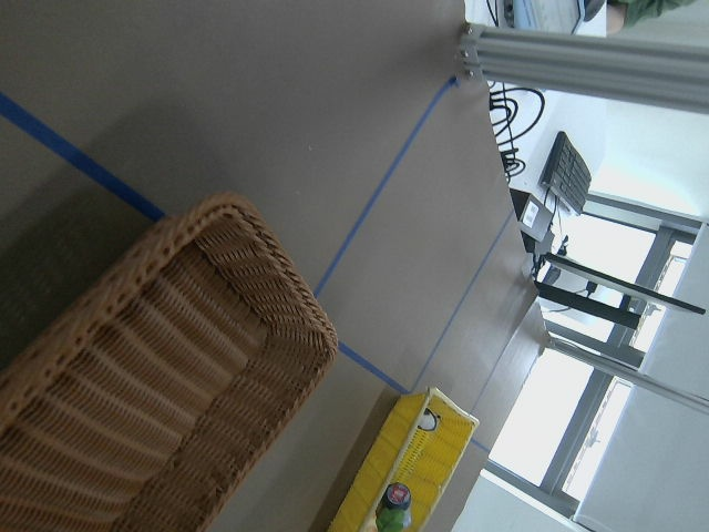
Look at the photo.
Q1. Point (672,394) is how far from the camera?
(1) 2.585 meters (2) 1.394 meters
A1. (2)

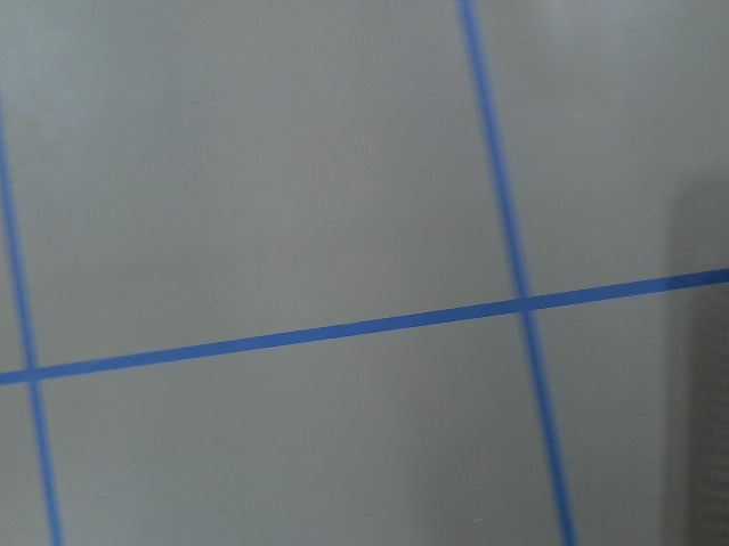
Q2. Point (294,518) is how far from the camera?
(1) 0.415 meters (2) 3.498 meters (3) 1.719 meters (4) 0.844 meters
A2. (1)

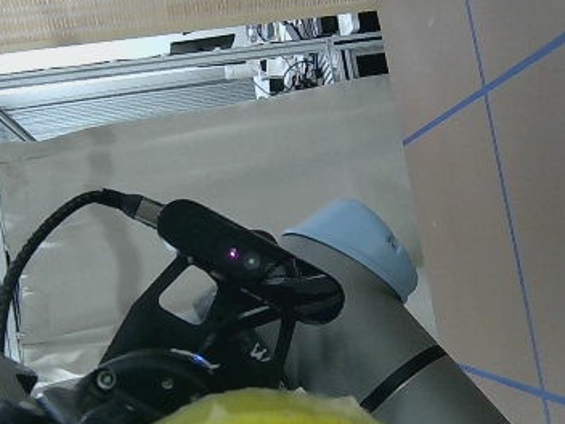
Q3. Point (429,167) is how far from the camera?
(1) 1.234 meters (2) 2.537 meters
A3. (1)

